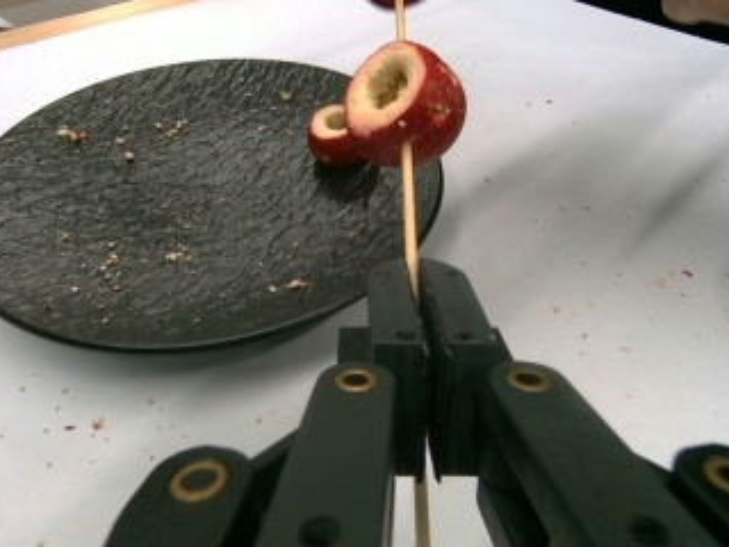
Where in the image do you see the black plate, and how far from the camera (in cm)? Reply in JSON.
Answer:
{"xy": [108, 249], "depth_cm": 19.7}

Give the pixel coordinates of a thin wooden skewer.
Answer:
(406, 210)

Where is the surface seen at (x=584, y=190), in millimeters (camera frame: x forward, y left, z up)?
(254, -113, 43)

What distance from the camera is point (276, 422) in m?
0.162

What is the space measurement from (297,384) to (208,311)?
0.040m

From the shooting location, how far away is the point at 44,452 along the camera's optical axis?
6.01 inches

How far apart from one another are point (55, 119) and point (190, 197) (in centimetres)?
8.9

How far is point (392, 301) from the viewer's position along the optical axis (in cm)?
9.0

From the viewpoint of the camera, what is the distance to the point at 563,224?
0.235 meters

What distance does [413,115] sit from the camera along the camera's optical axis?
0.109 m

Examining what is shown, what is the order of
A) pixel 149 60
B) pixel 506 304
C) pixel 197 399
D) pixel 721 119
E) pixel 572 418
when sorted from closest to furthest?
pixel 572 418 → pixel 197 399 → pixel 506 304 → pixel 721 119 → pixel 149 60

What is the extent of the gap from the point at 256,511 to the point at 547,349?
0.151m

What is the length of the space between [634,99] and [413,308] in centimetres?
31.4

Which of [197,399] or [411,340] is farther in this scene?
[197,399]

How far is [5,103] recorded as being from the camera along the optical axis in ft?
0.953

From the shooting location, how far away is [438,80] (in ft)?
0.362

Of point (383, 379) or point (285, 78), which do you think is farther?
point (285, 78)

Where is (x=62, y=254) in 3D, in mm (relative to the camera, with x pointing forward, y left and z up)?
(190, 118, 8)

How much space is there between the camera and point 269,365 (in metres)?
0.177
